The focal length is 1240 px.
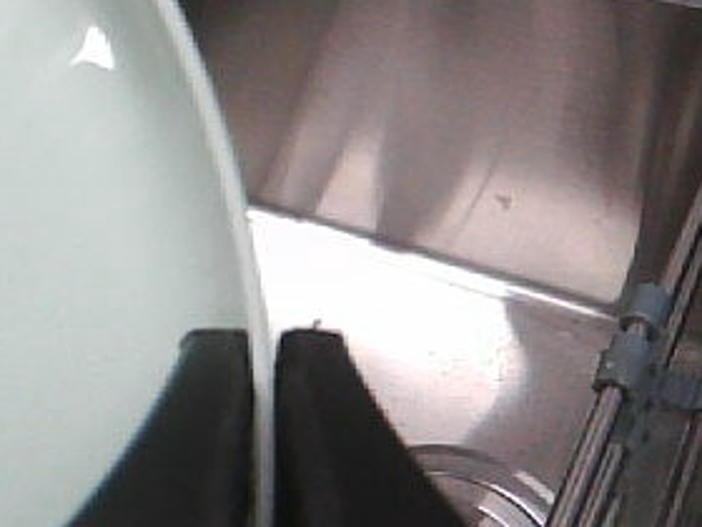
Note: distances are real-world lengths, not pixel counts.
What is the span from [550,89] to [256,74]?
6.32 inches

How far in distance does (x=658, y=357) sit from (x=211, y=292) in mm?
271

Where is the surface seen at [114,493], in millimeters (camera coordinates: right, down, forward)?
(-16, 16, 88)

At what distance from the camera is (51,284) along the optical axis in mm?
140

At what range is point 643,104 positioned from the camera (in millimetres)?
537

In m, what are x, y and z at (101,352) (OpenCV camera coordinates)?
(-0.028, 0.010, 0.138)

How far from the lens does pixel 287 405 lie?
0.102 m

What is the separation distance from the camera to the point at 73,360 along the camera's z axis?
5.48 inches

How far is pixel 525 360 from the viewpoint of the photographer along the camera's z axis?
62.7 cm

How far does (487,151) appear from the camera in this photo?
0.599 m

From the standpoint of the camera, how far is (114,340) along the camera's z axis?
0.453ft

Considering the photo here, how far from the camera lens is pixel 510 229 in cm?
62.7

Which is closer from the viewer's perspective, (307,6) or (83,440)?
(83,440)

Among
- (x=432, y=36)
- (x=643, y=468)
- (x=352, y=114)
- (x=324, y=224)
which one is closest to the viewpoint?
(x=643, y=468)

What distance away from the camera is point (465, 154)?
1.993 ft

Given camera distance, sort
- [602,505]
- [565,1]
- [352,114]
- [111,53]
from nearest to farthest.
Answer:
[111,53]
[602,505]
[565,1]
[352,114]

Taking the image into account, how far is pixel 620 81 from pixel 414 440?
0.195 m

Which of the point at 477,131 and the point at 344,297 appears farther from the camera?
the point at 344,297

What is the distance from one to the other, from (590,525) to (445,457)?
0.236m

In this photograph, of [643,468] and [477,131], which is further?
[477,131]

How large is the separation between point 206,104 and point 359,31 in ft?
1.539

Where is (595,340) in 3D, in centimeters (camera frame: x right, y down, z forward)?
(11.9, 3.7, 62.8)

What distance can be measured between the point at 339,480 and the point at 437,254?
57.2cm
